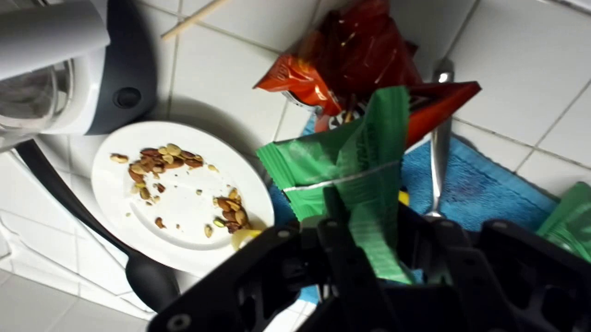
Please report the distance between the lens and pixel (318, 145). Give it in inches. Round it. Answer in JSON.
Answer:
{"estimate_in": 6}
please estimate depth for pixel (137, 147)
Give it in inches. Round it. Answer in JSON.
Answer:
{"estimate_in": 14}
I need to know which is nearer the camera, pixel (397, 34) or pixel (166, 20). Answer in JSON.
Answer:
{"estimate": "pixel (397, 34)"}
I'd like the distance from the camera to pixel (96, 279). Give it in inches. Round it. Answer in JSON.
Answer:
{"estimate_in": 21}
